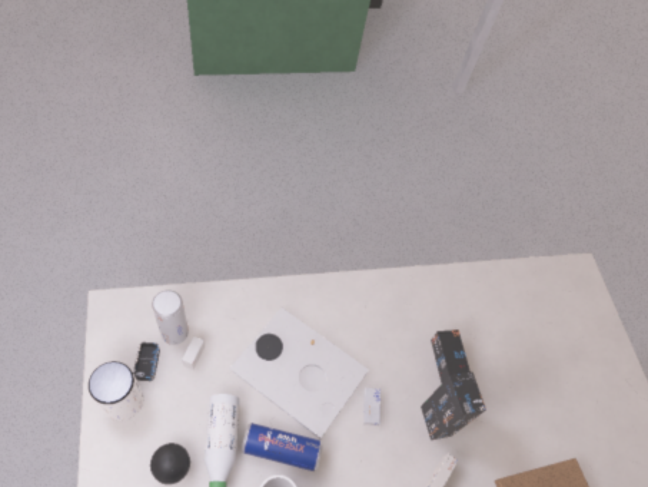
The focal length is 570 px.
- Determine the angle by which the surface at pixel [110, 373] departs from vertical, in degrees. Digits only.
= 90
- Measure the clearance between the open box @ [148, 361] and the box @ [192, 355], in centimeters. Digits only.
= 4.8
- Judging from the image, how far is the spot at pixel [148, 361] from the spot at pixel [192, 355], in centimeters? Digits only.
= 9.0
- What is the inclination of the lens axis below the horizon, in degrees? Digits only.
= 57
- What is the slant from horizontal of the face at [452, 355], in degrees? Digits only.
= 1
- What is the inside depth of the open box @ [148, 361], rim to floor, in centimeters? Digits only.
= 1.6
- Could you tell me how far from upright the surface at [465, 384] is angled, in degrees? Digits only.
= 90
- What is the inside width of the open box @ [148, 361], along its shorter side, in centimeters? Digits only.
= 3.2
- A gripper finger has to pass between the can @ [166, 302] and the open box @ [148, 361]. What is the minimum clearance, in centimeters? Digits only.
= 1.4
